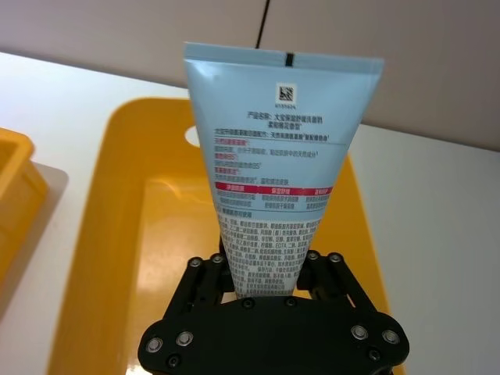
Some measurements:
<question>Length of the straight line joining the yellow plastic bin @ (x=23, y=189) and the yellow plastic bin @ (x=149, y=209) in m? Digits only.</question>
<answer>0.113</answer>
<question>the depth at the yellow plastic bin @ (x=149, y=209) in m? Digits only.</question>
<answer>0.330</answer>
